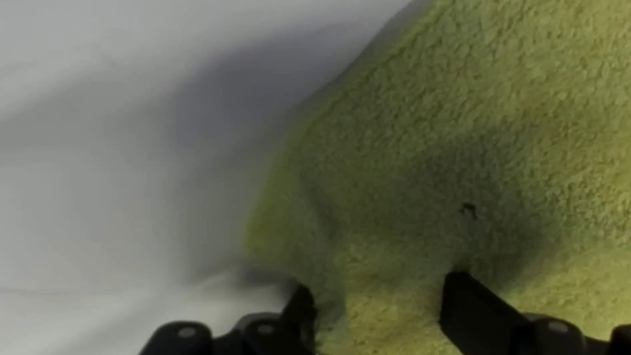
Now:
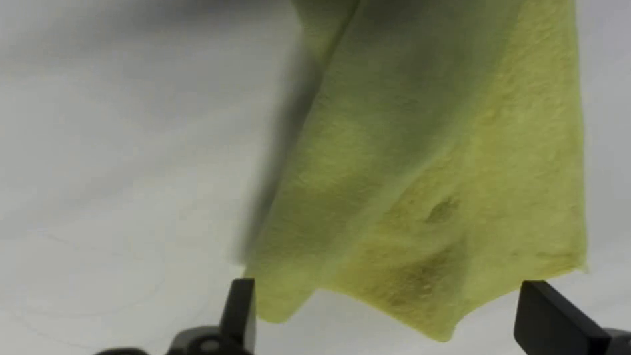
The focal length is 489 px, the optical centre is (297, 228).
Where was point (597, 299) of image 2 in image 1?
out of view
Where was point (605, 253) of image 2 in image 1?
out of view
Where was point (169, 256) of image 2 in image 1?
out of view
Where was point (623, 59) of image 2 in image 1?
out of view
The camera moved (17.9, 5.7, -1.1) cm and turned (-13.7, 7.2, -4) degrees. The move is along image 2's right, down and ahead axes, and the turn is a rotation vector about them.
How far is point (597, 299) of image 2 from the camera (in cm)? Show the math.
Match in image 1: out of view, so can't triangulate
Depth by eye ≈ 31.7 cm
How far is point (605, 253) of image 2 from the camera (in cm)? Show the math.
Match in image 1: out of view, so can't triangulate
Depth by eye ≈ 29.7 cm
